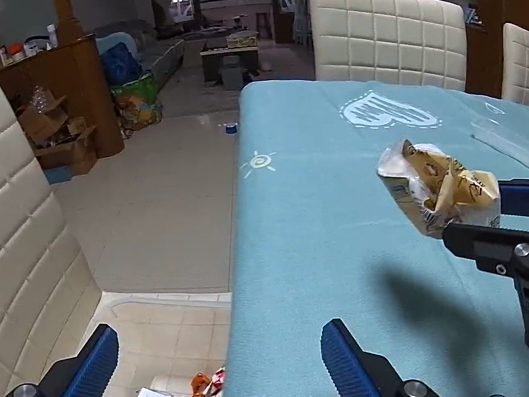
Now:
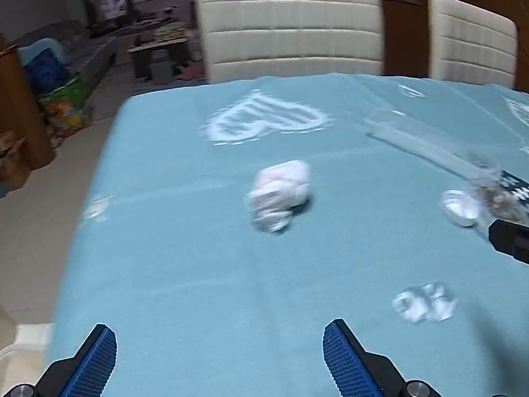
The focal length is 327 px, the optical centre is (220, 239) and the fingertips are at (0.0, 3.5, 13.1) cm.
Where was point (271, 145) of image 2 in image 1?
[400, 133]
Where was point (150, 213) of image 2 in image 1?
[318, 169]
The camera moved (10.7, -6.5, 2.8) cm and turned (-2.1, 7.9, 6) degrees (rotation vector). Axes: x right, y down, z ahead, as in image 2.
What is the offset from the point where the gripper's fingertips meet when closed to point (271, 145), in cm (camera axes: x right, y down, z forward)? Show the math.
Match in image 1: (400, 133)
Lens distortion: too large to triangulate
Estimated depth ≈ 34.6 cm
Right of the camera ≈ 5.7 cm
Down from the camera ≈ -10.3 cm
From the fingertips = (right, down, depth) - fingertips = (5.7, -10.3, 34.6) - (0.0, 3.5, 13.1) = (5.7, -13.8, 21.5) cm
Between the fingers? no
